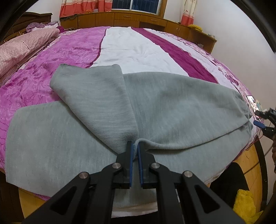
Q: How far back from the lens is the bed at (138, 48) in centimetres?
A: 37.6 cm
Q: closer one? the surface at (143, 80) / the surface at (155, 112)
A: the surface at (155, 112)
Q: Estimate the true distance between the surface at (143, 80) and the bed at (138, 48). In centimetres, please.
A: 29.4 cm
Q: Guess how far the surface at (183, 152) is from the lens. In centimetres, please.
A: 12.9 cm
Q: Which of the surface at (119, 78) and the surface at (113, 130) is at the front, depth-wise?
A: the surface at (113, 130)
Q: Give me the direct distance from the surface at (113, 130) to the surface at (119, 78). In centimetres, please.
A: 10.2 cm
